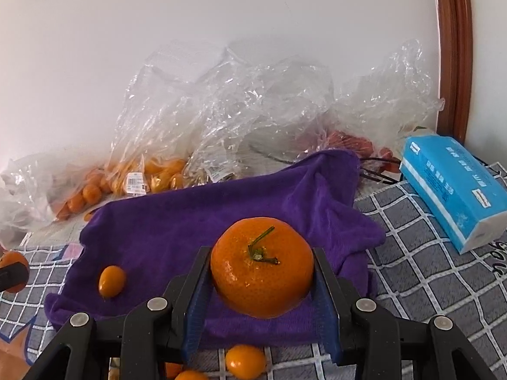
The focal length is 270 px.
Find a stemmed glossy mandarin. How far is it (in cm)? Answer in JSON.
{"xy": [262, 267], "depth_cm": 9.2}
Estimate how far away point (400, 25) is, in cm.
38.9
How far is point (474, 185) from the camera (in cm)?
22.0
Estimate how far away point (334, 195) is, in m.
0.33
